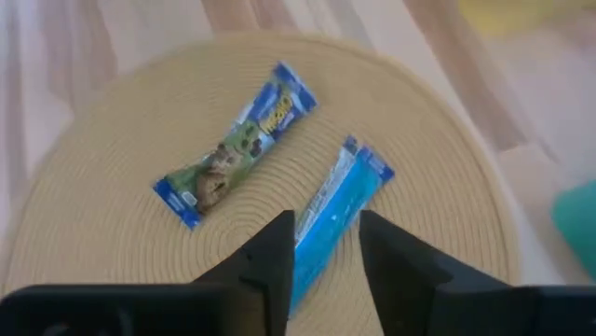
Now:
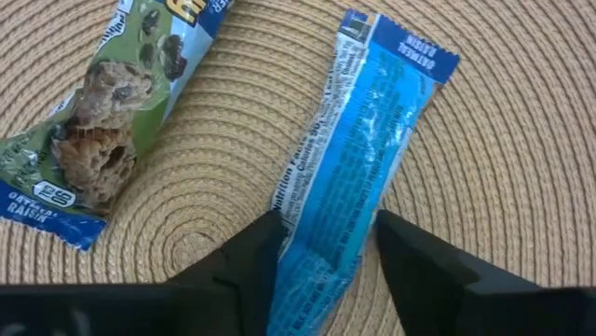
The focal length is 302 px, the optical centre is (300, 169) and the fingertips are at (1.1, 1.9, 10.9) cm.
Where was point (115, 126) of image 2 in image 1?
[224, 173]
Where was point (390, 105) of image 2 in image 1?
[361, 187]
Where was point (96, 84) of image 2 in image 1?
[220, 153]
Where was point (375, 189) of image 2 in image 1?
[347, 227]
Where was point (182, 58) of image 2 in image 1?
[260, 148]
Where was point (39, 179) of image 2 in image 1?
[186, 190]
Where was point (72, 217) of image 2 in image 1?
[190, 211]
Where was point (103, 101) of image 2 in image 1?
[222, 161]
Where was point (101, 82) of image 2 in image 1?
[223, 153]
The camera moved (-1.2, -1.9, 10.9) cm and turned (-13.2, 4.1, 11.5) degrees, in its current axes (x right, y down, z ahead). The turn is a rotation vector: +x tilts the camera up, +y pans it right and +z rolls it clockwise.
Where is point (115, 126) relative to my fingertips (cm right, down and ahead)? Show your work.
Match in image 1: (224, 173)
Lens distortion: small
Without the rotation = (224, 173) rotated by (13.2, -4.1, -11.5) degrees = (194, 120)
Shift in x = 194 - 115 = 79 px
Pixels from centre = 194 - 300 = -106 px
Depth = (focal length × move right - pixels from centre × move ahead) / shift = (302 × (-1.2) - (-106) × 10.9) / 79 = (-362.4 - (-1155.4)) / 79 = 793 / 79 = 10.0 cm
Right of the camera = (x - centre x) × depth / focal length = (115 - 300) × 10.0 / 302 = -6.1 cm
Down from the camera = (y - centre y) × depth / focal length = (126 - 169) × 10.0 / 302 = -1.4 cm
From the fingertips = (right, down, depth) - fingertips = (-6.1, -1.4, 10.0) - (1.1, 1.9, 10.9) = (-7.2, -3.3, -0.9) cm
Is that point where the fingertips would close? no
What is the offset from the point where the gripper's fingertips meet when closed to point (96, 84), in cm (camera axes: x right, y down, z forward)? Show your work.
Match in image 1: (220, 153)
Lens distortion: small
Without the rotation = (220, 153) rotated by (13.2, -4.1, -11.5) degrees = (184, 100)
Shift in x = 184 - 96 = 88 px
Pixels from centre = 184 - 300 = -116 px
Depth = (focal length × move right - pixels from centre × move ahead) / shift = (302 × (-1.2) - (-116) × 10.9) / 88 = (-362.4 - (-1264.4)) / 88 = 902 / 88 = 10.2 cm
Right of the camera = (x - centre x) × depth / focal length = (96 - 300) × 10.2 / 302 = -6.9 cm
Down from the camera = (y - centre y) × depth / focal length = (84 - 169) × 10.2 / 302 = -2.9 cm
From the fingertips = (right, down, depth) - fingertips = (-6.9, -2.9, 10.2) - (1.1, 1.9, 10.9) = (-8.0, -4.8, -0.7) cm
Is that point where the fingertips would close? no
